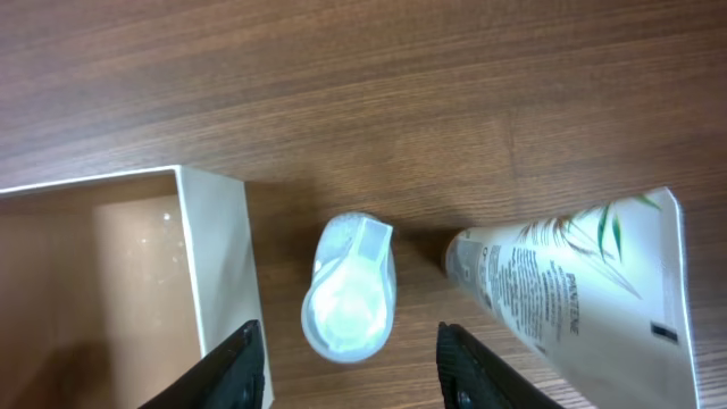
Distance of point (514, 197) from the lens?
Answer: 30.1 cm
How far back from the lens is point (58, 241)?
Answer: 31.3 cm
please estimate depth for point (260, 143)
Answer: 31.0 cm
